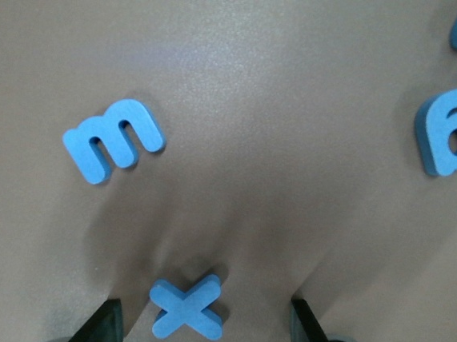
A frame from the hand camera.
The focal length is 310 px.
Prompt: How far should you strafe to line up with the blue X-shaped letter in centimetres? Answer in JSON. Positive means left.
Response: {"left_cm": 0.9}

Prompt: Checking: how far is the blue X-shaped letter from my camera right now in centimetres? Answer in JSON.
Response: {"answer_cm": 13.6}

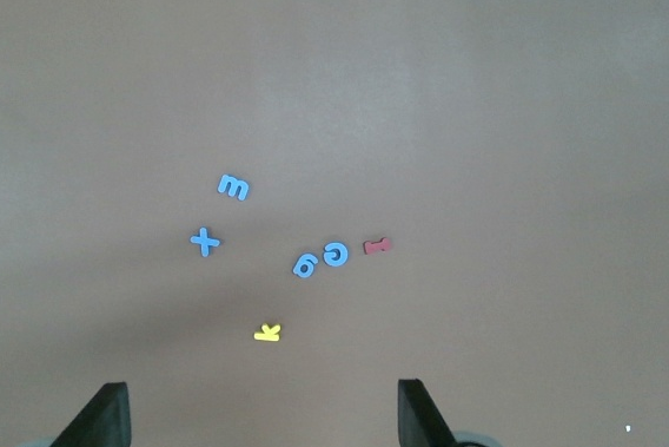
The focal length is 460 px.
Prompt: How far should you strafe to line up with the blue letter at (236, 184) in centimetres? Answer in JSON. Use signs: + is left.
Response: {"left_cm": 6.0}

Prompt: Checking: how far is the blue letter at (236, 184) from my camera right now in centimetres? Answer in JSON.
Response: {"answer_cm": 58.4}

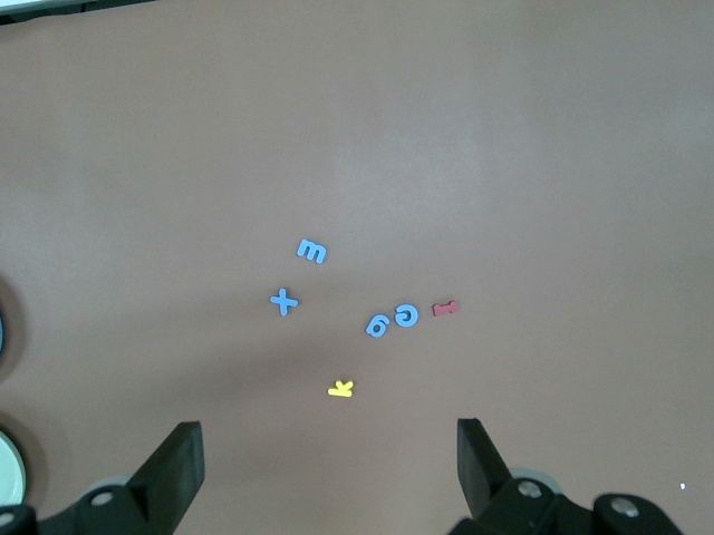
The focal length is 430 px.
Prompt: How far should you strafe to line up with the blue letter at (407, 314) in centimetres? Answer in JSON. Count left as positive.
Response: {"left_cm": -8.2}

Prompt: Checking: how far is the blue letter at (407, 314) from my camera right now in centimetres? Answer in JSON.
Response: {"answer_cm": 60.3}

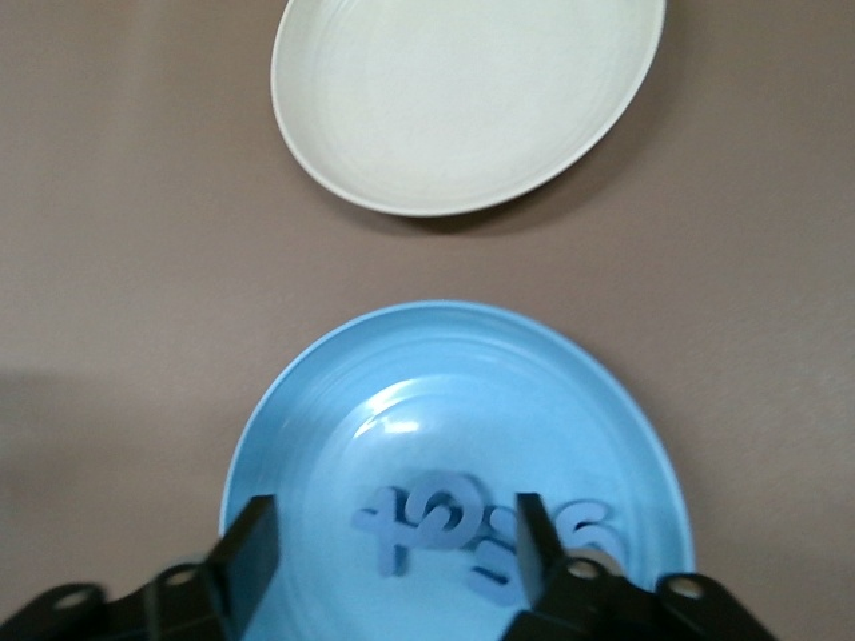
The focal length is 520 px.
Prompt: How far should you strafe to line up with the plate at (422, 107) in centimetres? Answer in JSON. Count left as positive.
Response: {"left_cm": -0.8}

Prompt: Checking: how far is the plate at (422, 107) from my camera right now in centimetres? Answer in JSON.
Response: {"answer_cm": 28.3}

